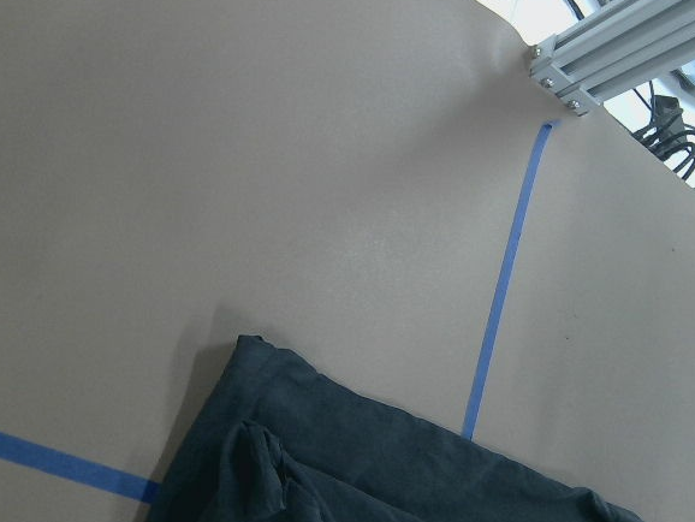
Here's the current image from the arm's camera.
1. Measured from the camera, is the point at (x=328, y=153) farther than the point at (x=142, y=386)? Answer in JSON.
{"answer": true}
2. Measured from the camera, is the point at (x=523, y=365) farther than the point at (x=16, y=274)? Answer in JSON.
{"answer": true}
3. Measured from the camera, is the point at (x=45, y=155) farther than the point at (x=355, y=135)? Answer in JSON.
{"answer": false}
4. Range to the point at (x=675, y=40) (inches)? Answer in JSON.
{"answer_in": 14.8}
